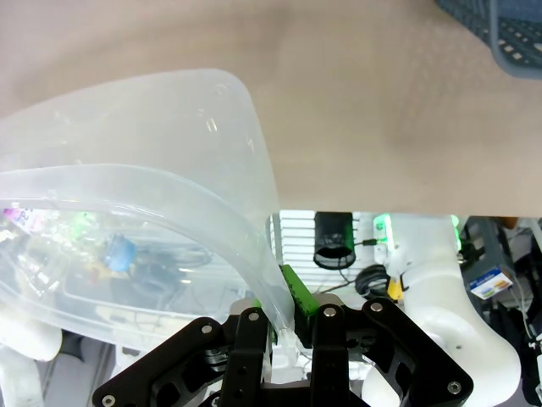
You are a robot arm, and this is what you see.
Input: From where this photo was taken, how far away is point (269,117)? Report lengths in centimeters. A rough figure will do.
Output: Approximately 31 centimeters.
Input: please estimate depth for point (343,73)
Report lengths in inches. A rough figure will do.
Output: Looks like 10 inches.
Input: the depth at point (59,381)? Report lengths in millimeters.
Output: That's 2480 millimeters.
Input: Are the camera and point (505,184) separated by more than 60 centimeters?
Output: No.
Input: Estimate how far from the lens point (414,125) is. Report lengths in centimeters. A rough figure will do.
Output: Somewhere near 29 centimeters.
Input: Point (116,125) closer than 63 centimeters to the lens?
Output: Yes.
